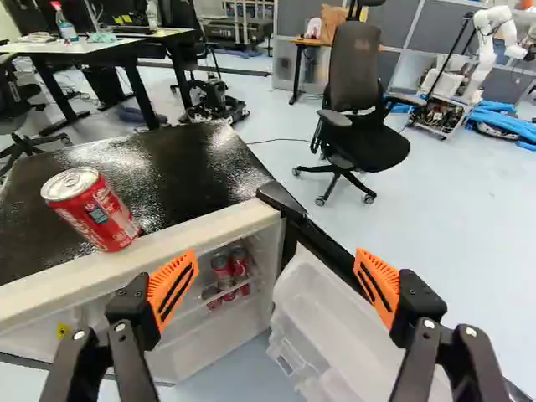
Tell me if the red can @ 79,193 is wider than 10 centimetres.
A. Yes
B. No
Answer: B
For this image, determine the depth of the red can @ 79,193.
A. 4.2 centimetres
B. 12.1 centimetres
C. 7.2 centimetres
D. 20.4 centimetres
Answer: D
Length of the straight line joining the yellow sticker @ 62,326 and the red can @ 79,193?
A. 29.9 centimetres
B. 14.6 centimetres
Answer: A
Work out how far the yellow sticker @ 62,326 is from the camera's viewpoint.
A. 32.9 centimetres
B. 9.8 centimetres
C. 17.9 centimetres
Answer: A
